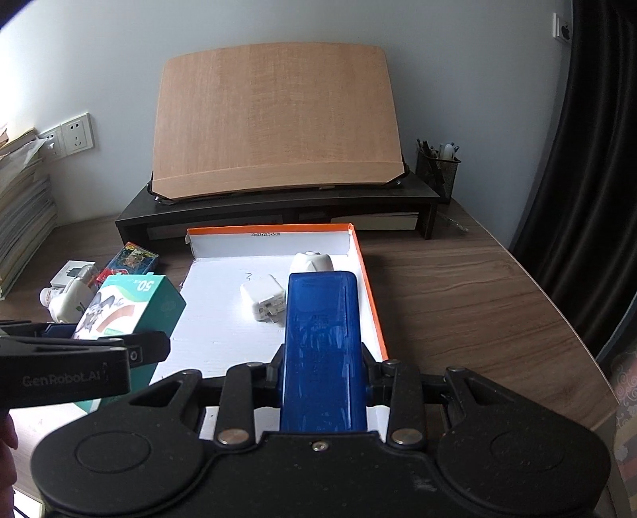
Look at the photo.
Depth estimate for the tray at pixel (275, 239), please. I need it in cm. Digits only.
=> 39.7
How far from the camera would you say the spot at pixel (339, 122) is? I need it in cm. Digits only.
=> 41.3
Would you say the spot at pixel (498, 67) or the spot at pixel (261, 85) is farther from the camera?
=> spot at pixel (498, 67)
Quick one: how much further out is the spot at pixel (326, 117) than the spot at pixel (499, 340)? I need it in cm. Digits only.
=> 11.3
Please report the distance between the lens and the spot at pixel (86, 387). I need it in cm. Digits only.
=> 8.1
